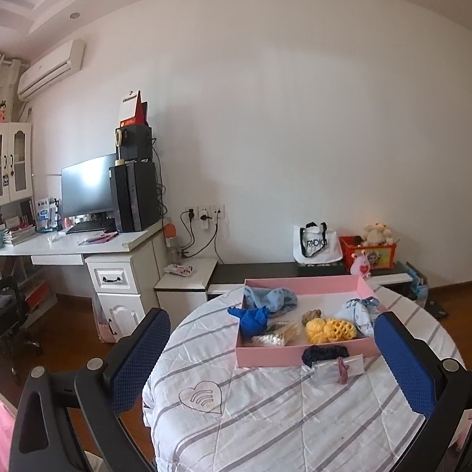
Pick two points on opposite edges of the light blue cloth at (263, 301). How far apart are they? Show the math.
True size: about 12.5 cm
Edges: (243, 300), (297, 303)
Apparent size = sqrt((297 - 243)^2 + (303 - 300)^2) = 54 px
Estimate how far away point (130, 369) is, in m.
0.067
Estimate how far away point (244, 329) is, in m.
0.432
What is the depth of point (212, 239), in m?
1.591
